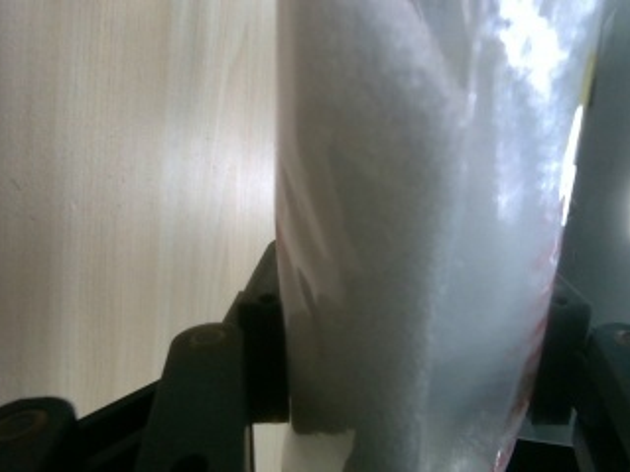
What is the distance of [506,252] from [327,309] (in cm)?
2.9

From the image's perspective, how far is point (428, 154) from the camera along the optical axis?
0.057 metres

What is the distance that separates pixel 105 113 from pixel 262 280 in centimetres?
13.0

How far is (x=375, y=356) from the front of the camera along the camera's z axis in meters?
0.065

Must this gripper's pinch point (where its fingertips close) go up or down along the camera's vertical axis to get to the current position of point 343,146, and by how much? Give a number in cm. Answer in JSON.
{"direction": "up", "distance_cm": 1.9}

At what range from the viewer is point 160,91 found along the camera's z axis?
20.7cm

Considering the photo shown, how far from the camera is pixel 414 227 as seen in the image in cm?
5.9

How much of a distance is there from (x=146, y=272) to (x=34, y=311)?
6.0 cm

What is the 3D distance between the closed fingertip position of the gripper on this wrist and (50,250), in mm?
126

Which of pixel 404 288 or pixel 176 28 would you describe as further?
pixel 176 28

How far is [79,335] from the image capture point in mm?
182

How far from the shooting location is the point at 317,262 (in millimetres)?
66

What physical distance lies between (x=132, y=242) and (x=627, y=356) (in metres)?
0.195

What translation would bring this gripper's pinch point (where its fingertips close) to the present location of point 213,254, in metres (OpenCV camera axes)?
(-0.082, 0.005, 0.167)

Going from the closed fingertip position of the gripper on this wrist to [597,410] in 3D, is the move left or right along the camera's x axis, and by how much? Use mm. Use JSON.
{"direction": "right", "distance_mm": 25}

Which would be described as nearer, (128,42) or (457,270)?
(457,270)

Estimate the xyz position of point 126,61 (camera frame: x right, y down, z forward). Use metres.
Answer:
(-0.077, -0.072, 0.184)

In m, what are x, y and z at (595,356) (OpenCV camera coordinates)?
(0.044, 0.019, 0.064)

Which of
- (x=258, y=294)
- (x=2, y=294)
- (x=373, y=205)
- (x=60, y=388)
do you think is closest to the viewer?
(x=373, y=205)

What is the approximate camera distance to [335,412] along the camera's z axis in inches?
2.75

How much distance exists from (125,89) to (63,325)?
0.098 m

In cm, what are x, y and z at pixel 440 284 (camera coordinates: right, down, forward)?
(1.8, 0.7, 6.1)

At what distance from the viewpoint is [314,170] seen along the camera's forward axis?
0.206ft

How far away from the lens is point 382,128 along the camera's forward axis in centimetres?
5.7

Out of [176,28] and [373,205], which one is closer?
[373,205]

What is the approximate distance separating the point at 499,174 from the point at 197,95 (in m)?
0.209

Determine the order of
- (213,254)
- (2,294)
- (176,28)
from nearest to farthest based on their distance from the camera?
(2,294) → (176,28) → (213,254)
